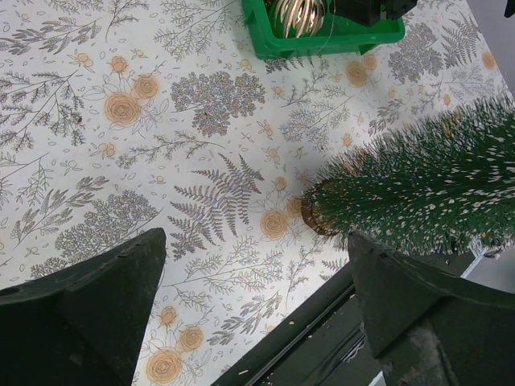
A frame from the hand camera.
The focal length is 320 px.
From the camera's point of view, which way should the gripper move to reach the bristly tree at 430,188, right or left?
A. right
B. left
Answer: A.
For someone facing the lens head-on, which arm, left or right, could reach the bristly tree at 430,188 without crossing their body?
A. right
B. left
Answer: B.
